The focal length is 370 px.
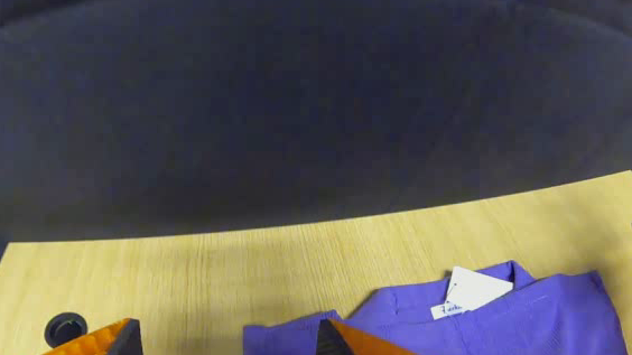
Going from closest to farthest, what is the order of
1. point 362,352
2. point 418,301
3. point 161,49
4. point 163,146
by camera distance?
point 362,352
point 161,49
point 163,146
point 418,301

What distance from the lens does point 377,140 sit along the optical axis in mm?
307

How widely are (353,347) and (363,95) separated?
0.20 m

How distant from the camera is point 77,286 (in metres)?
0.32

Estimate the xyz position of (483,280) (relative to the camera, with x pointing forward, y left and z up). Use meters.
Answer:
(0.337, -0.184, -0.118)

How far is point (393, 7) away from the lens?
20.6 centimetres

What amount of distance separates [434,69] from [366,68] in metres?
0.06

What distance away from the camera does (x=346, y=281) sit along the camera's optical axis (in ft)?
1.18

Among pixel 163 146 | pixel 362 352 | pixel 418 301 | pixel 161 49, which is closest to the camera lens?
pixel 362 352

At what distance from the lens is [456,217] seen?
42.2cm

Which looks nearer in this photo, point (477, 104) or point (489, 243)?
point (477, 104)

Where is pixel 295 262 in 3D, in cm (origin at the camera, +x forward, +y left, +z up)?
(37.1, 1.9, -10.2)

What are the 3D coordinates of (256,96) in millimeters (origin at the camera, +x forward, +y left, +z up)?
(244, 40, 65)

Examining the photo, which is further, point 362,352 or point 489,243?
point 489,243

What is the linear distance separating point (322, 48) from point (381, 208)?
0.23m

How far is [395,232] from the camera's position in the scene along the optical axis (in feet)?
1.33

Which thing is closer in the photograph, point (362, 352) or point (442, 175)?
point (362, 352)

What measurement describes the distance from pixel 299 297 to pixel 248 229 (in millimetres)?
102

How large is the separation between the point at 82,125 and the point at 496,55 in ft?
1.10

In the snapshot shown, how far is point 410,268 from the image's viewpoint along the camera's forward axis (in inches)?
14.66

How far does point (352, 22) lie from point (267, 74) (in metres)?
0.07

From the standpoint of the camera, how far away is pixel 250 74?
0.751 ft

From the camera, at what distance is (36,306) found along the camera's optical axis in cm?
29.0
